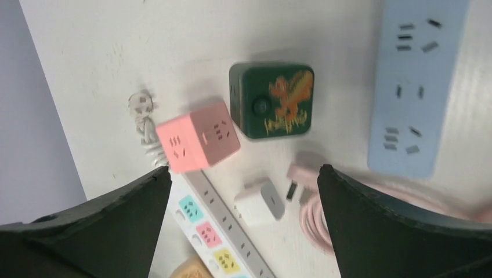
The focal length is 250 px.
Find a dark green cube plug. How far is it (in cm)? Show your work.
Pixel: (272, 85)
Edges: (271, 62), (271, 137)
Apparent span = 137 - 62 = 75 px
Real span ≈ 5.7 cm
Depth = focal length × real span / apparent span = 250 × 5.7 / 75 = 19.0 cm
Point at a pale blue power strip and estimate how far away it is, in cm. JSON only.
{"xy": [422, 25], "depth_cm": 15.8}
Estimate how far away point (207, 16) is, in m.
0.264
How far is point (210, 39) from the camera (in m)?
0.270
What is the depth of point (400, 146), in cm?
18.3
